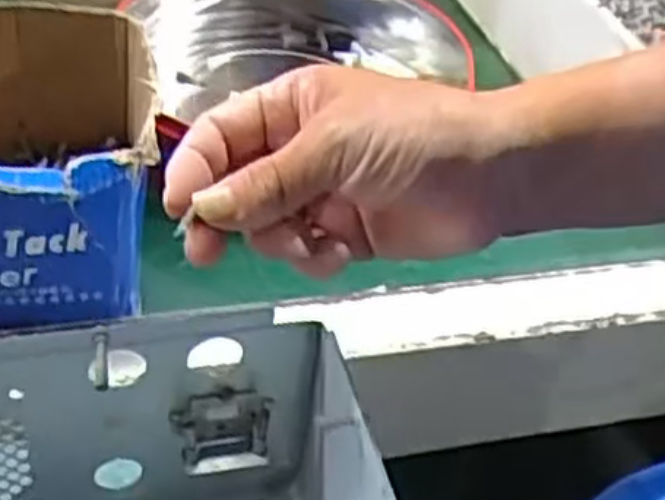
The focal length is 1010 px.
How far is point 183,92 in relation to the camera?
74.2 centimetres

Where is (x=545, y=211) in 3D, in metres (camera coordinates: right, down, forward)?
(0.073, -0.013, 0.347)

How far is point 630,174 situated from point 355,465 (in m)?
0.142

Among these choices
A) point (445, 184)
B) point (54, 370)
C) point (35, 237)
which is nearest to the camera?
point (445, 184)

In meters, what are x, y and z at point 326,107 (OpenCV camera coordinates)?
(-0.002, -0.047, 0.335)

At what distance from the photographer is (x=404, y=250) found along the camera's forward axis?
35.9cm

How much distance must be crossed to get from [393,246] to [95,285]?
8.50 inches

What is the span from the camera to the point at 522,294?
568 mm

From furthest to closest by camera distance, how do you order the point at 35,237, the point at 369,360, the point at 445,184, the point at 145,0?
1. the point at 145,0
2. the point at 369,360
3. the point at 35,237
4. the point at 445,184

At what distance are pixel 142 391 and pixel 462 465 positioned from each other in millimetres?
283

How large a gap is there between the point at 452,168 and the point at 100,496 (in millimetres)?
220

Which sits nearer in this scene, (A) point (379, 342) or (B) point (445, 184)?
(B) point (445, 184)

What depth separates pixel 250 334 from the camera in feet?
1.298

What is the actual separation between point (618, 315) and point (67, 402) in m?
0.334

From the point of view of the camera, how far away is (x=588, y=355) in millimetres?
599

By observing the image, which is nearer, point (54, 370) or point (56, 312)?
point (54, 370)

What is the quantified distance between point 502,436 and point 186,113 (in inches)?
13.16

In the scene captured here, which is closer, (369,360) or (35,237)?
(35,237)

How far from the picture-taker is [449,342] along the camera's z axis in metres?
0.557

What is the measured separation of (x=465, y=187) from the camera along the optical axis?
328 millimetres

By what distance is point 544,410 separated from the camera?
626 millimetres

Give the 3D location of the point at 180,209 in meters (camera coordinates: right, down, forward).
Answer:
(-0.050, -0.013, 0.329)

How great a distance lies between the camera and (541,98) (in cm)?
33.2
